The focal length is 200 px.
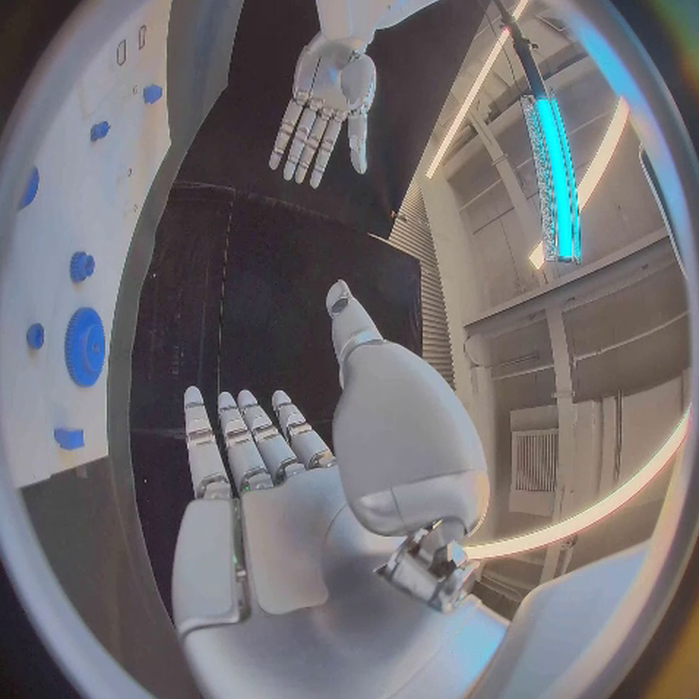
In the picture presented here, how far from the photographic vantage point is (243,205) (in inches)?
24.98

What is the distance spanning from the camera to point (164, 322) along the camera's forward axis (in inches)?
19.32

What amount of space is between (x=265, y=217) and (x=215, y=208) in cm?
20.4

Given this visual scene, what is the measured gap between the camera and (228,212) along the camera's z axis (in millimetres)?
612

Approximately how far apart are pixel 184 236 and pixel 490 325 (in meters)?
2.394

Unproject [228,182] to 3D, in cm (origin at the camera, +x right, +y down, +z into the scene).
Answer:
(-46.5, -52.5, 57.5)

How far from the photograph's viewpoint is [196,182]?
496 millimetres

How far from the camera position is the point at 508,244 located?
1850mm

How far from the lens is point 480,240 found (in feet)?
7.156

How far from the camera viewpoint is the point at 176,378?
1.692 ft

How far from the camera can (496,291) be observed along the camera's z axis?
204.8 cm

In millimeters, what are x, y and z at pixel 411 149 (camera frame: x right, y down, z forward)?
(383, -961, 927)

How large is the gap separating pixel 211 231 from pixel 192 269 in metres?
0.137

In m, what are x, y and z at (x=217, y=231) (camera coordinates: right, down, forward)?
(-0.497, -0.358, 0.593)

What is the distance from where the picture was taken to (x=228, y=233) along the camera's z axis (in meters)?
0.605
